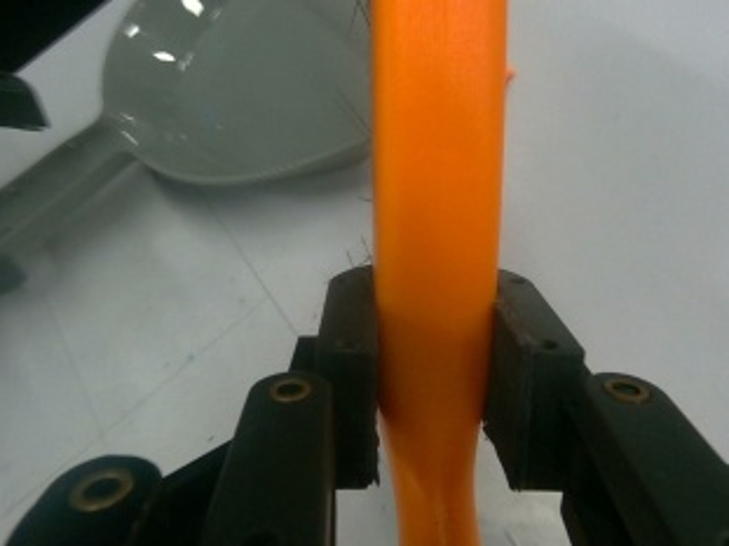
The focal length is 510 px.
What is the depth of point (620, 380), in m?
0.073
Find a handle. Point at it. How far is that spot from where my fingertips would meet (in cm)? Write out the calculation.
Where the fingertips would meet: pixel (421, 310), depth: about 11.2 cm
Handle: pixel (437, 235), depth: about 8.5 cm
Ahead = object depth - fingertip depth = 8.5 - 11.2 = -2.7 cm
Right of the fingertips: about 0.0 cm
Down from the fingertips: about -1.4 cm
Distance = sqrt(ahead^2 + right^2 + down^2) = sqrt((-2.7)^2 + 0.0^2 + (-1.4)^2) = 3.0 cm
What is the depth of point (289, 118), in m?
0.241
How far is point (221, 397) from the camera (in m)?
0.204
